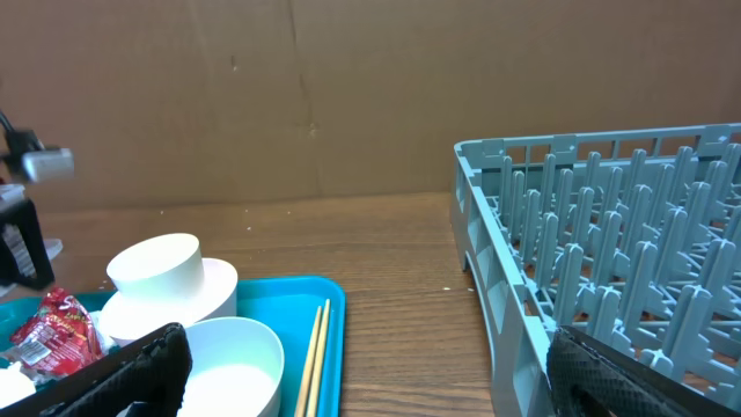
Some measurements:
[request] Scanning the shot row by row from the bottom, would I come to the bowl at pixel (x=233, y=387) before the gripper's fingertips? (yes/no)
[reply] Yes.
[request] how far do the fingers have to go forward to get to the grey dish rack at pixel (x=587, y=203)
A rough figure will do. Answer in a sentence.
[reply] Along the tool axis, the grey dish rack at pixel (x=587, y=203) sits beyond the tool tip by 28 centimeters.
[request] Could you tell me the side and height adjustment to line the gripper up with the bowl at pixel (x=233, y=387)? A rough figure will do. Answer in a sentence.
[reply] The alignment correction needed for the bowl at pixel (x=233, y=387) in the gripper's own frame is 11 centimeters left and 19 centimeters down.
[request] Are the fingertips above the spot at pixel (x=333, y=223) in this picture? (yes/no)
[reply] No.
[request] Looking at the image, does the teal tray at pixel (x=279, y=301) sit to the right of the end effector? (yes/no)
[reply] no
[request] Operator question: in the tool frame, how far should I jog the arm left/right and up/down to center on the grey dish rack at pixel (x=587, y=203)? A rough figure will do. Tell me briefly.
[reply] It's 22 centimeters right and 8 centimeters down.
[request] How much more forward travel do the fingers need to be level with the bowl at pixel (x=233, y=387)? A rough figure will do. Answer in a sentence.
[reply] Projected onto the approach axis, the distance from the fingertips to the bowl at pixel (x=233, y=387) comes to 14 centimeters.
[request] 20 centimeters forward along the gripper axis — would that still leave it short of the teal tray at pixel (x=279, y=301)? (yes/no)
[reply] yes
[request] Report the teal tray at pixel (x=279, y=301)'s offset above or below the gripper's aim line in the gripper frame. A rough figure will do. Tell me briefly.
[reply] The gripper should go 19 centimeters down.
